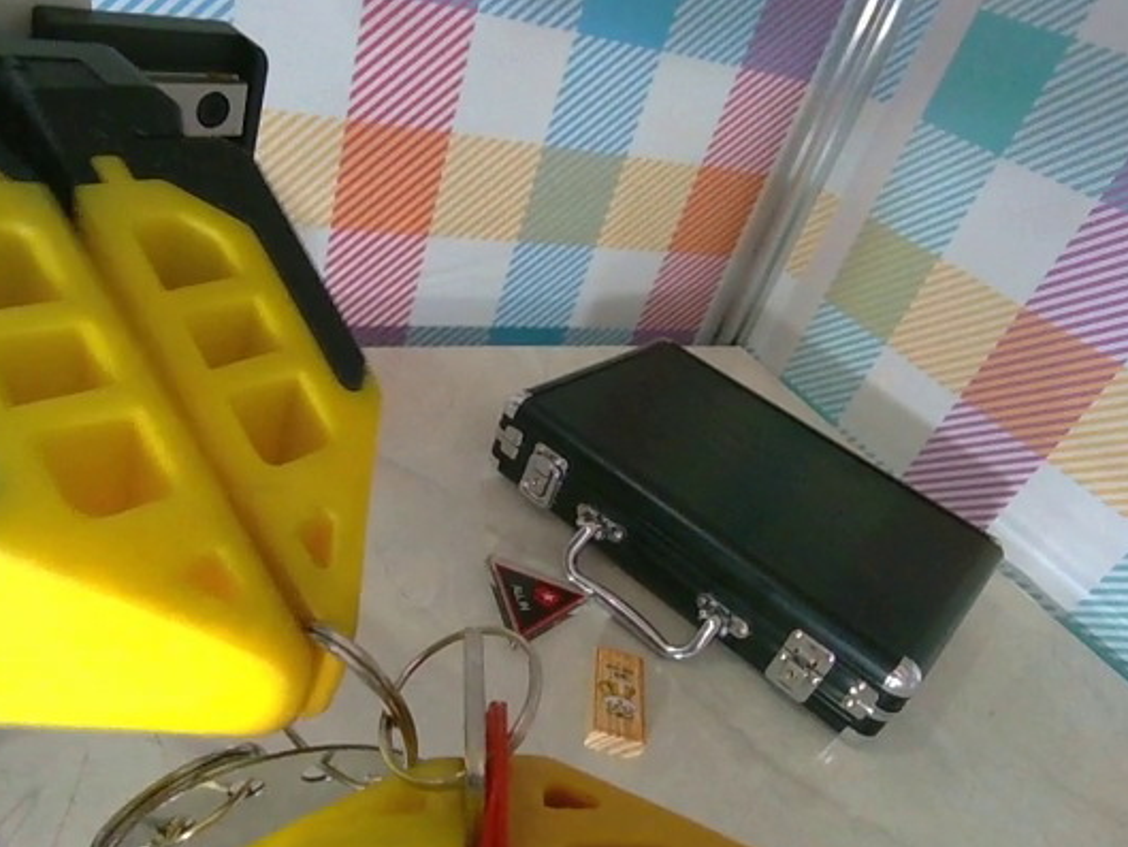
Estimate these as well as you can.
Operator: If a report wrongly lists one of the shut black case near (764,513) or the tan rectangular tag near (617,698) as the smaller, which one does it list?
[A] the shut black case [B] the tan rectangular tag
Robot: A
Operator: If a report wrongly lists one of the tan rectangular tag near (617,698) or the shut black case near (764,513) as the larger, which one does it list?
[A] the shut black case [B] the tan rectangular tag
Robot: B
